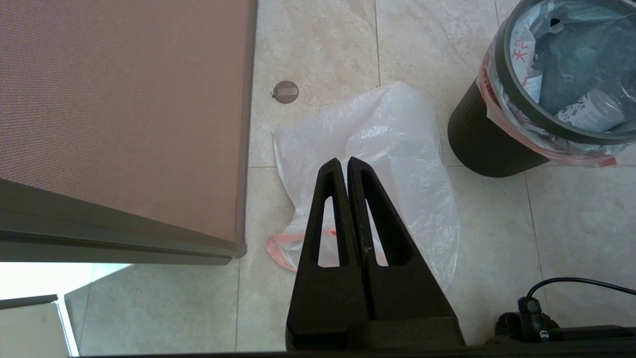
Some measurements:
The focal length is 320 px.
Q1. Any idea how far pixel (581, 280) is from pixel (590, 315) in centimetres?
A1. Approx. 6.7 cm.

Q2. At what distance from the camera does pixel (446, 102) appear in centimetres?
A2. Approx. 76.9 cm.

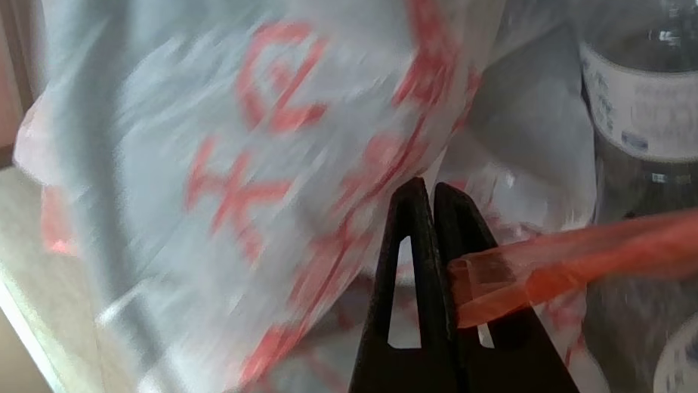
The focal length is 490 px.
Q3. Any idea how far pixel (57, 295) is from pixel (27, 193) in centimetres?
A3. Approx. 18.0 cm.

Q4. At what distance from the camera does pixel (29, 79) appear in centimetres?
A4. Approx. 53.4 cm.

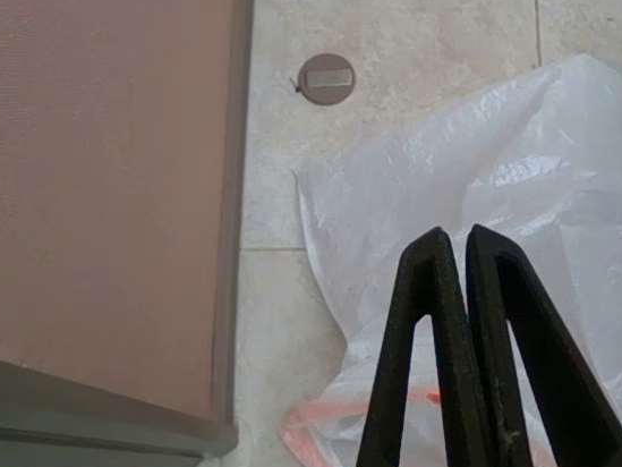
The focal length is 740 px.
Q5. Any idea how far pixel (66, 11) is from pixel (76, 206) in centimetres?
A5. Approx. 9.6 cm.

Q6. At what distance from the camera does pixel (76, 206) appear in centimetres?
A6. Approx. 39.3 cm.

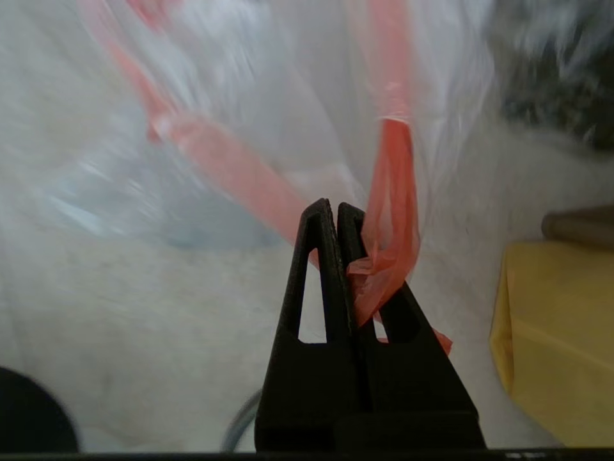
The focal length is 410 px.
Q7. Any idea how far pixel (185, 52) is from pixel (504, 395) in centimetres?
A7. Approx. 45.7 cm.

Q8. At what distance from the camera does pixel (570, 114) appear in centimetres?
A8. Approx. 34.4 cm.

